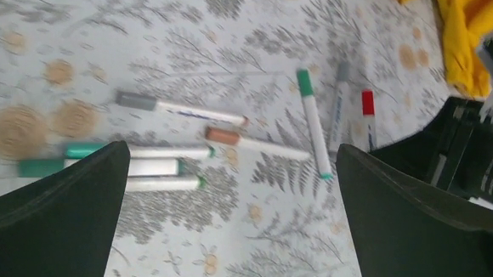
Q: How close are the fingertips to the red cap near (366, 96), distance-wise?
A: 13.6 in
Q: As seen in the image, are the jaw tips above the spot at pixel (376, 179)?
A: Yes
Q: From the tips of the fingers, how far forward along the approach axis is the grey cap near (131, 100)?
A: 4.5 in
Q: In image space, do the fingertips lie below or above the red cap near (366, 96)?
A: Below
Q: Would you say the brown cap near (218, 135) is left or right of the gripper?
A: Left
